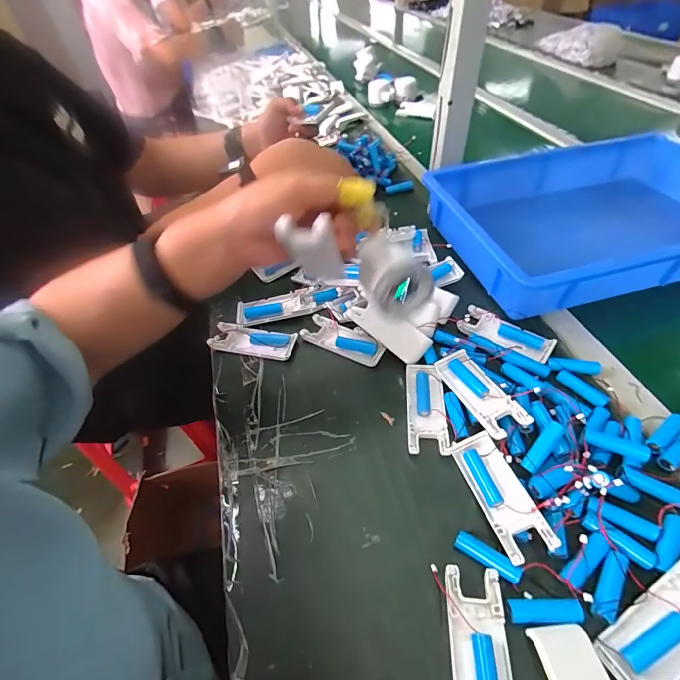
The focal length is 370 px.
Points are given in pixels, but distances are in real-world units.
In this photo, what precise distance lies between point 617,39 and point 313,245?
4.384 ft

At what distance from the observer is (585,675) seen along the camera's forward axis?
24.7 centimetres

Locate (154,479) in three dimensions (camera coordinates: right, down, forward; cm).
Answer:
(-42.9, 32.2, 86.5)

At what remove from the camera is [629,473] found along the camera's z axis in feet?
1.077

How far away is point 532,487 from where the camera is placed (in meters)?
0.318

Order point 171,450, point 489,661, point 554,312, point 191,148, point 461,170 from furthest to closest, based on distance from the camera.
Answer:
point 171,450, point 191,148, point 461,170, point 554,312, point 489,661

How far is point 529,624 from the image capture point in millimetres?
269

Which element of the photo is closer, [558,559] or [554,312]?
[558,559]

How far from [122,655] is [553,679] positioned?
282mm

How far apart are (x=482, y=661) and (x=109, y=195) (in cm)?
62.4

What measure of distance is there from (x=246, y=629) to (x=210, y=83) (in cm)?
143.4

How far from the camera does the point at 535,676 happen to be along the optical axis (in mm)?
255

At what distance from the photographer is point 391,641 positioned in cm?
27.2

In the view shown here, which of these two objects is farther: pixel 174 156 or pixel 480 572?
pixel 174 156

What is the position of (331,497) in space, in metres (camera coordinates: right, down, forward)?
(-0.008, 0.146, 0.346)

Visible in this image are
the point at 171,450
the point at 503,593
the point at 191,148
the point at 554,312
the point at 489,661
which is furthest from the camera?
the point at 171,450

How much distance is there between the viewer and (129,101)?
141.8cm

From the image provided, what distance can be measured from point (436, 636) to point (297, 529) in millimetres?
131

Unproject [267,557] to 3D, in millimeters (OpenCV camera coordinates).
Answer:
(-61, 182, 313)

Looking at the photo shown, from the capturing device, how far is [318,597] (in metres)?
0.294

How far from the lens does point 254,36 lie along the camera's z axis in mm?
1917

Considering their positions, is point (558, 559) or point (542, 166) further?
point (542, 166)

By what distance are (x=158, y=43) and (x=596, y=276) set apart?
1.476 m
